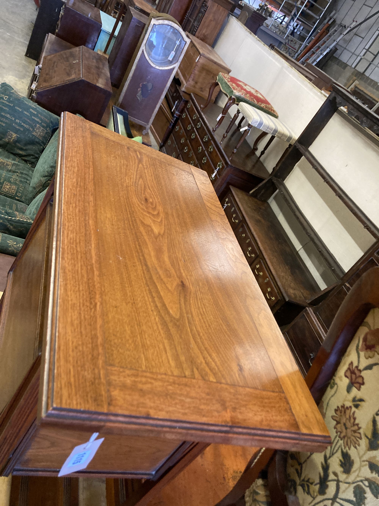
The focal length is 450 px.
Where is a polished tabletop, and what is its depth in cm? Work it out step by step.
Location: (160, 307)
Edge pixels: (62, 120), (244, 444)
Apparent size = sqrt((244 - 62)^2 + (444 - 120)^2) = 372 px
Actual size ≈ 73.5 cm
Distance = focal length * actual size / apparent size = 450 * 73.5 / 372 = 88.9 cm
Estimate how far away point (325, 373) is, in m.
0.96
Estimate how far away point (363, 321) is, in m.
0.91
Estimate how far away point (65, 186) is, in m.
0.97
